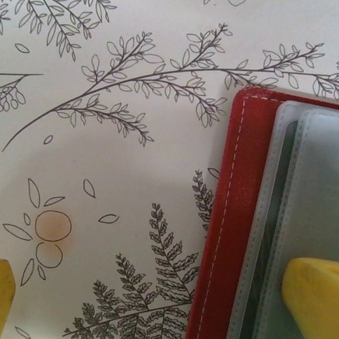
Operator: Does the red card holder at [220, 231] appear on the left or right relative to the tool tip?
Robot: right
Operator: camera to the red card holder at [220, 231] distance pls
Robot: 9.8 cm
